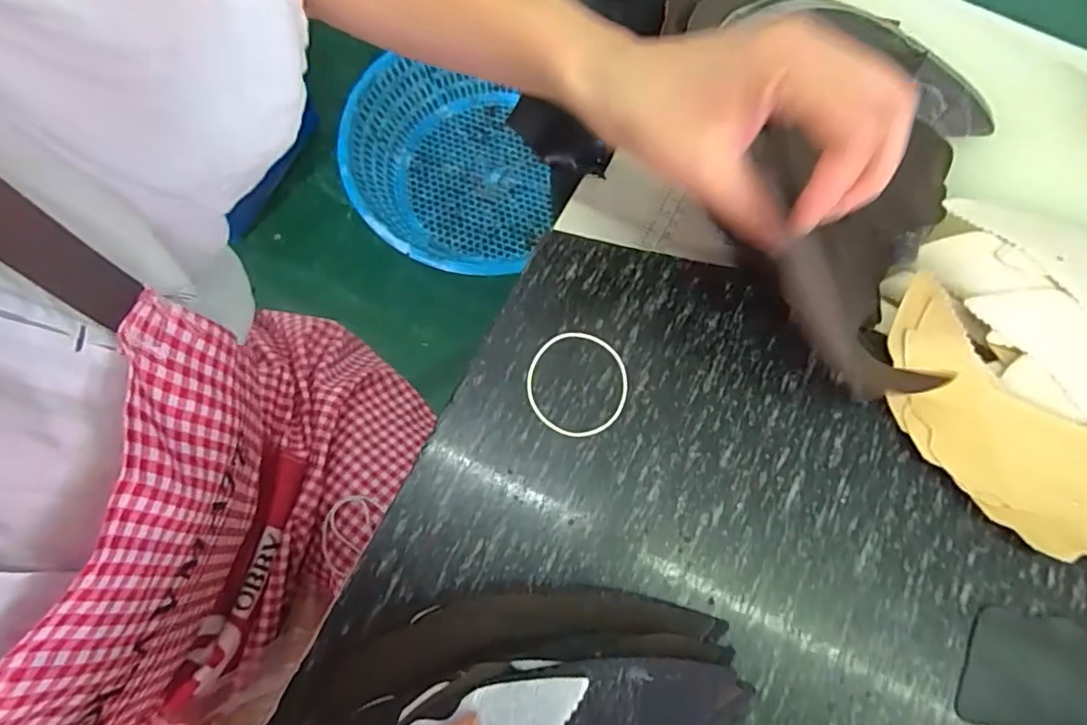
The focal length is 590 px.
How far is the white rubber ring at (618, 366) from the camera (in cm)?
32.4
